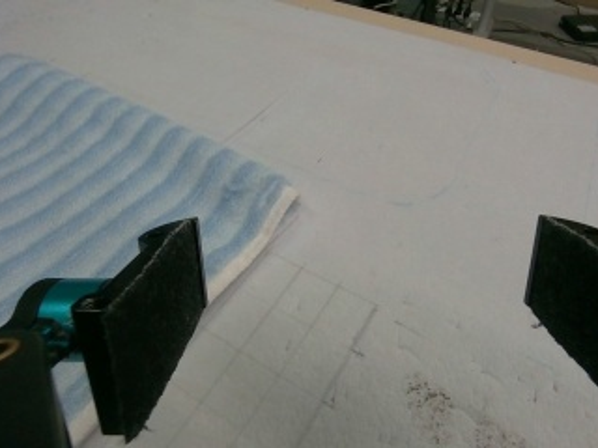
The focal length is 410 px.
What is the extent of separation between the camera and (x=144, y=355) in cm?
7.5

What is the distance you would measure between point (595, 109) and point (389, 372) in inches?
9.46

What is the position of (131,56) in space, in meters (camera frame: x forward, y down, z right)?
(0.334, -0.135, -0.134)

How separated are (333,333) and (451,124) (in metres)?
0.167

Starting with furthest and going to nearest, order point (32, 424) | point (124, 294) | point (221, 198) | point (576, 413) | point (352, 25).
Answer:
1. point (352, 25)
2. point (221, 198)
3. point (576, 413)
4. point (124, 294)
5. point (32, 424)

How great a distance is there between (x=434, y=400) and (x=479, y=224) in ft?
0.318

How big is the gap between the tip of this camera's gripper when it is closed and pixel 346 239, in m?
0.092

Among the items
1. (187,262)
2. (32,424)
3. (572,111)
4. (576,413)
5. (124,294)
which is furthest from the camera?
(572,111)

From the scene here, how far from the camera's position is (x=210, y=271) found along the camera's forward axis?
0.191 metres

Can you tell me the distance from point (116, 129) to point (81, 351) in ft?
0.765

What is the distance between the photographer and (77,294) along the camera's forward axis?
0.075 m

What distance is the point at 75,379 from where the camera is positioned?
15.5 cm

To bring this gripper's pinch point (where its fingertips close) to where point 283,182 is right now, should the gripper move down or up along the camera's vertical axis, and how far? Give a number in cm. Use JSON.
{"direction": "up", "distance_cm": 3.2}

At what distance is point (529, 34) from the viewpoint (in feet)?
5.455

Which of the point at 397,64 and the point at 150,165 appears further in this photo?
the point at 397,64

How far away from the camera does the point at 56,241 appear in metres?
0.207

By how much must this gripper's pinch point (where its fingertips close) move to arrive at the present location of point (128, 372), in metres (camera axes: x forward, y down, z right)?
(-0.042, 0.016, -0.044)

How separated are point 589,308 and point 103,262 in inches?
7.56

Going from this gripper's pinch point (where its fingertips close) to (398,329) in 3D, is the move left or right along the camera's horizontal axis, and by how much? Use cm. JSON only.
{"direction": "right", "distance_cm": 2.7}

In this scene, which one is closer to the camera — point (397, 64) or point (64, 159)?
point (64, 159)

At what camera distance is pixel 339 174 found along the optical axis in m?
0.234

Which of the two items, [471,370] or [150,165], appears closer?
[471,370]

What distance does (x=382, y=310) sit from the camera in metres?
0.176

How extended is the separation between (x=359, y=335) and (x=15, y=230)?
0.591ft

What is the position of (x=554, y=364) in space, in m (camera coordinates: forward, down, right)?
(0.155, 0.056, 0.102)

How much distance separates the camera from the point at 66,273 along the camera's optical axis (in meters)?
0.194

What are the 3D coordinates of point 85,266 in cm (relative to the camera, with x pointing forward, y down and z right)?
(19.6, 2.0, -10.1)
